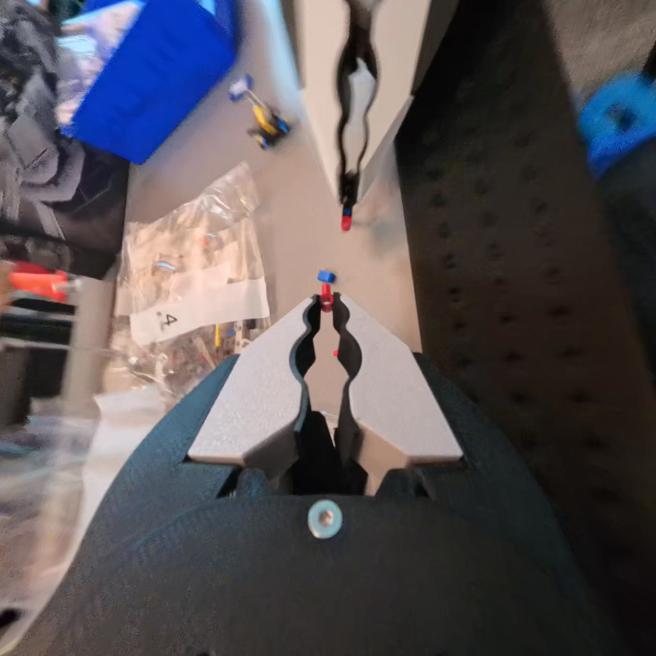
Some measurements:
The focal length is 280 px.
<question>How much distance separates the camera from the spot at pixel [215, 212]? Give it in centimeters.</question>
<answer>30.9</answer>
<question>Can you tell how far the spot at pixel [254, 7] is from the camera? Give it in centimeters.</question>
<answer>36.5</answer>
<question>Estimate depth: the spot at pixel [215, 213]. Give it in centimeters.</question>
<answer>30.9</answer>
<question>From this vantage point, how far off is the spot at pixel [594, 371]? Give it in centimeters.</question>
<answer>13.2</answer>
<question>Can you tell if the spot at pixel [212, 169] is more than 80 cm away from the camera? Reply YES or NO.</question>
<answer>NO</answer>
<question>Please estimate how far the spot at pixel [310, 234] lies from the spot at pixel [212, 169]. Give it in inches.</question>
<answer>8.4</answer>
